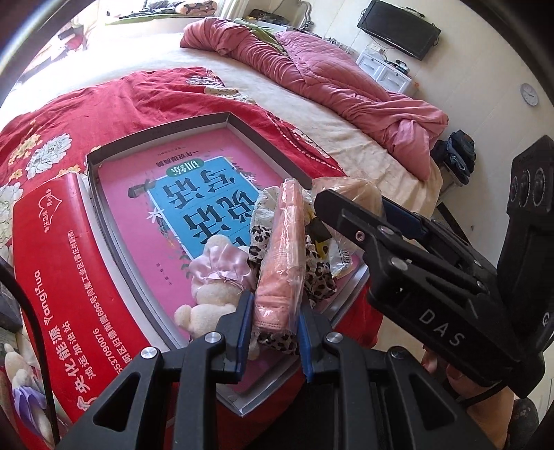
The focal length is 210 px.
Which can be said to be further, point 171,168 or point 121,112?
point 121,112

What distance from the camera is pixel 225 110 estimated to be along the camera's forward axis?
0.324 meters

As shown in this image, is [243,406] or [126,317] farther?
[243,406]

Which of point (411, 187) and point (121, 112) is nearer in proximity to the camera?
point (121, 112)

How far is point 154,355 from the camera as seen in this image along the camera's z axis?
0.206 feet

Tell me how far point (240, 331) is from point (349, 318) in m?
0.168

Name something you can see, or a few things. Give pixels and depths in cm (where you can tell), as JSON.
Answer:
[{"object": "leopard-print cloth", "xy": [260, 239], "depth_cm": 17.2}, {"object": "pink satin bow", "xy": [216, 269], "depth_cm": 15.8}, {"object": "red tissue box", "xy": [69, 277]}, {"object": "shallow grey tray", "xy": [104, 211], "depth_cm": 16.3}, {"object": "pink book", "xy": [139, 222], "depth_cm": 18.0}]

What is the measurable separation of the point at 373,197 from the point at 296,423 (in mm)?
210

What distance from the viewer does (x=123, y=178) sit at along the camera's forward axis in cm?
19.3

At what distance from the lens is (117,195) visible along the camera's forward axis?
0.596 ft

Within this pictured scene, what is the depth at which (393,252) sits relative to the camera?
8.0cm

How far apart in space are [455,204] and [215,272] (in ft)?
7.807

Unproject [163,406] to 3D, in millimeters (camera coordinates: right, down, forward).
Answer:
(-40, 60, 52)

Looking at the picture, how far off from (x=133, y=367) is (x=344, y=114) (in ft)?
2.266

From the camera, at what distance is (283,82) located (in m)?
0.550

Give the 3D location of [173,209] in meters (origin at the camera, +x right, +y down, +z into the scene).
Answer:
(-0.105, -0.034, 0.202)

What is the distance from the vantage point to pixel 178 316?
121 millimetres

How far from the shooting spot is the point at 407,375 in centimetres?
5.2
